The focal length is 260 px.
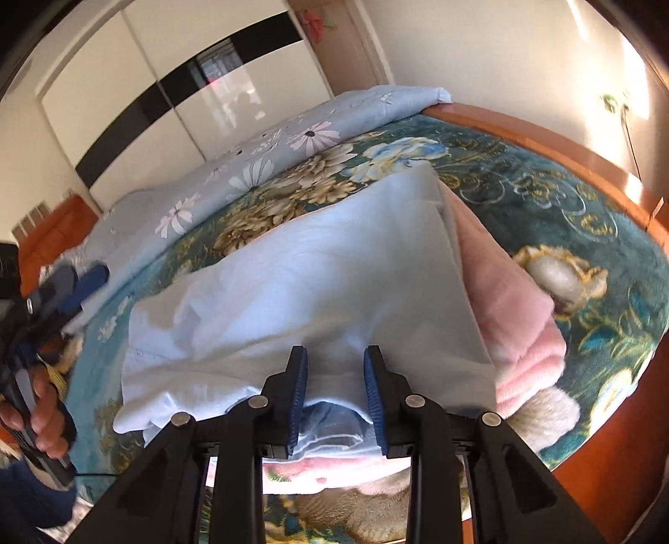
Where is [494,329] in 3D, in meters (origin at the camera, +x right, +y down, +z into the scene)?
(0.081, 0.021, 0.109)

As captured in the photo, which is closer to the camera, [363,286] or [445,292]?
[445,292]

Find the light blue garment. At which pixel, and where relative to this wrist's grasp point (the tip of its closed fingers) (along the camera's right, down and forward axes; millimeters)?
(310, 285), offset (-15, -38, 17)

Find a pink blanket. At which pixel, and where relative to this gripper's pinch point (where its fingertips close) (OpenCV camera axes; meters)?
[514, 318], offset (0.089, -0.021, -0.025)

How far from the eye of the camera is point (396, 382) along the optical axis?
86mm

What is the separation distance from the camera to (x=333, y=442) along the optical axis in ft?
0.332

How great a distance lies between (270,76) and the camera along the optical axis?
1.295m

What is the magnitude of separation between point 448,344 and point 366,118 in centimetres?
67.0

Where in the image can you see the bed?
(586, 209)

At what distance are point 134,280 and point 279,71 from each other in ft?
5.360

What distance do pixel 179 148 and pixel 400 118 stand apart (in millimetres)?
1689

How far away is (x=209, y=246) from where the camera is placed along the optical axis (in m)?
0.509

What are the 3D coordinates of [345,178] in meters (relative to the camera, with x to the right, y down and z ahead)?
(0.023, -0.205, 0.451)

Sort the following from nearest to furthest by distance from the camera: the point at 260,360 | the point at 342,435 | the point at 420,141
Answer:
the point at 342,435 < the point at 260,360 < the point at 420,141

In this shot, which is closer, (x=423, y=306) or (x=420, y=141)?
(x=423, y=306)

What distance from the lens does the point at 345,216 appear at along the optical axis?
156 millimetres

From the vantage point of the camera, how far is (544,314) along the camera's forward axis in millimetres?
98

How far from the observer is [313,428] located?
4.07 inches

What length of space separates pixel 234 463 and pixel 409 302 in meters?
0.101

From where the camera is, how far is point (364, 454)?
105mm
